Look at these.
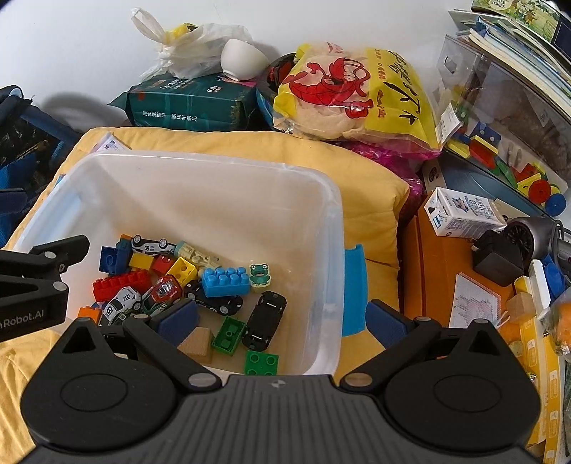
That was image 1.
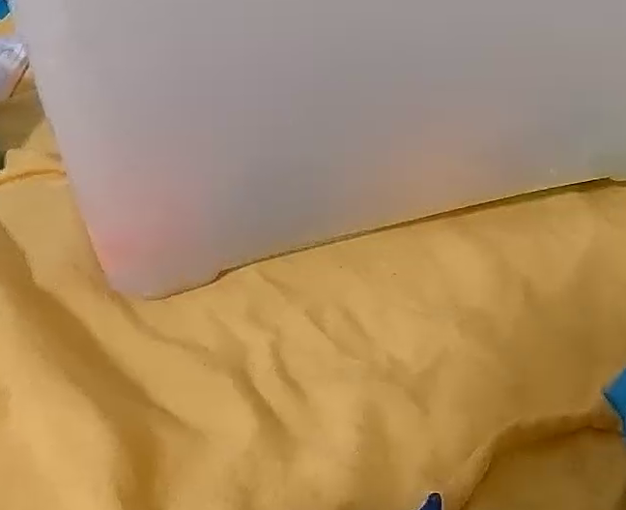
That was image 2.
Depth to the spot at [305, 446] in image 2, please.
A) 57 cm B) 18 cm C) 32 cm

B

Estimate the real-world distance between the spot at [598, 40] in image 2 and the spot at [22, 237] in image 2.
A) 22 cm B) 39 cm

A

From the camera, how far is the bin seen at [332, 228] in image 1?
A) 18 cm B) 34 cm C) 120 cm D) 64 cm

A

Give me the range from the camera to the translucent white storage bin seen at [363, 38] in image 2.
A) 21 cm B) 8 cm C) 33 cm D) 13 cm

A

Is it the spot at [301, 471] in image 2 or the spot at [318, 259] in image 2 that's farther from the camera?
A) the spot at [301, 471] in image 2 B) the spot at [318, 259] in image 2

B

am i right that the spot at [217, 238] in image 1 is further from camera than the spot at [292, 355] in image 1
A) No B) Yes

B

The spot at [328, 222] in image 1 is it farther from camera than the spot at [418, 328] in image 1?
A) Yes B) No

A

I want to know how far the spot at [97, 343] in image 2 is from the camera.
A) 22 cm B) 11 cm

A

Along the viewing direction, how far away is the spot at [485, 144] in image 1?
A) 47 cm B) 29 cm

B

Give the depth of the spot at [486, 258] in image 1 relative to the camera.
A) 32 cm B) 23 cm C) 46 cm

B

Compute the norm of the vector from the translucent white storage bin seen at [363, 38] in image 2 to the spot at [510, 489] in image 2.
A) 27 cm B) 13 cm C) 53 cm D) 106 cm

B

